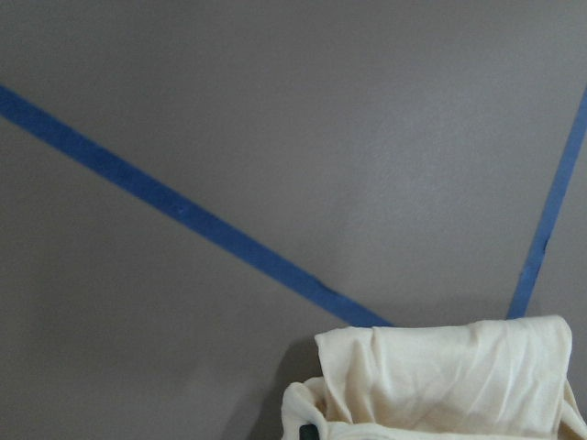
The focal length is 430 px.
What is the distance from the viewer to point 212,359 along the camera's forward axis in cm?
16.7

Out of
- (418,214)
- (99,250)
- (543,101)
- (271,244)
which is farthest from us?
(543,101)

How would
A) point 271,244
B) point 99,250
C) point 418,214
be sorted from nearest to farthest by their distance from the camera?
point 99,250 → point 271,244 → point 418,214

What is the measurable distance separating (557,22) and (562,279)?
15.2 centimetres

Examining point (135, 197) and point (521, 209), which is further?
point (521, 209)

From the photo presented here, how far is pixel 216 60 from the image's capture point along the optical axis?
186 millimetres

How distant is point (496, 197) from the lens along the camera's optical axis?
0.220 m

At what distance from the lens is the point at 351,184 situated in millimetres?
196

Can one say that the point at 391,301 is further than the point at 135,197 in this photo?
Yes

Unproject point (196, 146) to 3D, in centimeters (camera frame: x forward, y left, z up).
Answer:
(17.8, 4.1, 3.2)

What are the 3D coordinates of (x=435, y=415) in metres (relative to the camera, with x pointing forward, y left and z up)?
(0.177, -0.059, -0.080)

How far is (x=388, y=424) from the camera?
0.170 m

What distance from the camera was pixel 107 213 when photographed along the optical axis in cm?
16.4

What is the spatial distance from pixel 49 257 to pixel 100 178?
3.4 centimetres

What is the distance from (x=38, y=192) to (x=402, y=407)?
6.36 inches

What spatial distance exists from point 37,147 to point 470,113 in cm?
20.2

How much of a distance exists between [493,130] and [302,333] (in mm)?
148

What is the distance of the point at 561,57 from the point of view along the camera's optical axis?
24.9 cm

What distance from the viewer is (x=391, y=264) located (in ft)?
0.641

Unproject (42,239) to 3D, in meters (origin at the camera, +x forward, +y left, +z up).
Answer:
(0.156, 0.092, -0.006)

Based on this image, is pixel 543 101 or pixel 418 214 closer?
pixel 418 214

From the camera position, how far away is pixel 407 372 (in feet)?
0.546

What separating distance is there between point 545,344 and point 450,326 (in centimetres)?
4.6
